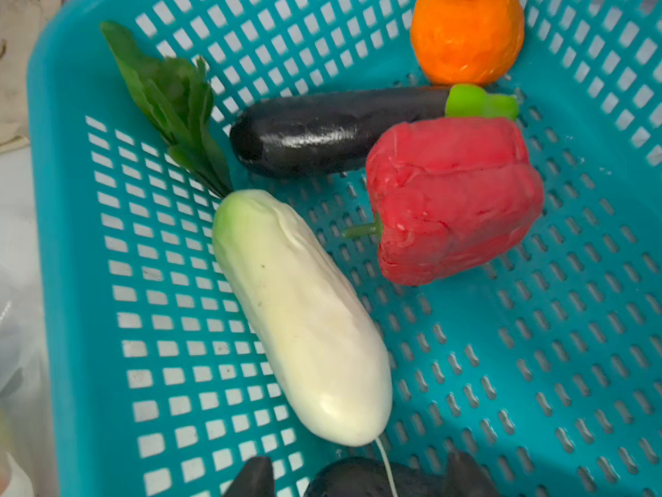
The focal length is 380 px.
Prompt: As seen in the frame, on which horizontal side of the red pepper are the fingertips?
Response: left

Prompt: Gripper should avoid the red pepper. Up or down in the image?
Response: down

